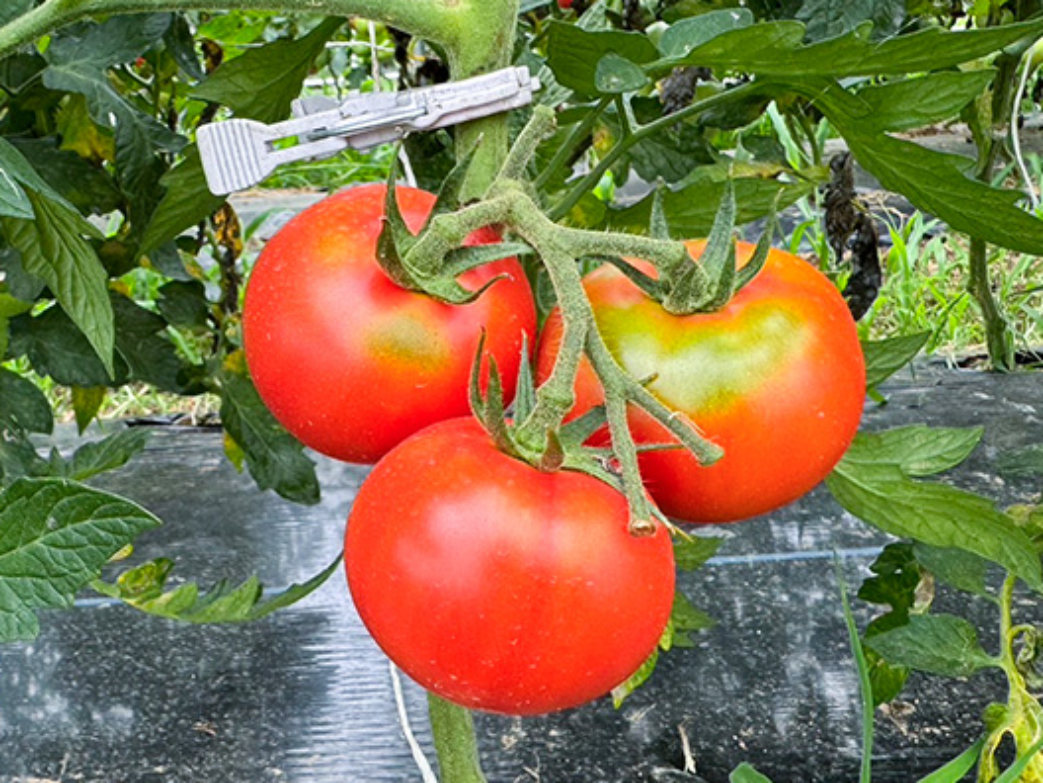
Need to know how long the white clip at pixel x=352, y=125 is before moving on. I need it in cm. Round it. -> Maybe 8 centimetres.
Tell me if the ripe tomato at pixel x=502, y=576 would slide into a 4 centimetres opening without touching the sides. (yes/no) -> No.
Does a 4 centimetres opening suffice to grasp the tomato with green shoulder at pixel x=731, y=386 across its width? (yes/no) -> No.
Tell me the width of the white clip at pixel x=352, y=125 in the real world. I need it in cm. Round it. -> Approximately 1 centimetre.
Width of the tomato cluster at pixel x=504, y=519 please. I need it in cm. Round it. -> That'd be about 12 centimetres.
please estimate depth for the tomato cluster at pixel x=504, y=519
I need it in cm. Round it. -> 41 centimetres from the camera.
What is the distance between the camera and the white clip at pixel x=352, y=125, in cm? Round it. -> Depth: 44 centimetres.
